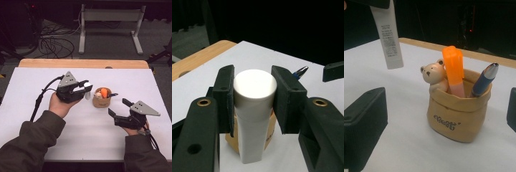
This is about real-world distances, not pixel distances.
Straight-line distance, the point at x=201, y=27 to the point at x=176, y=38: 0.491 m.
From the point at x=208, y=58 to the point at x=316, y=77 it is 0.324 m.
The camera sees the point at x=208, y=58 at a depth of 0.491 m.
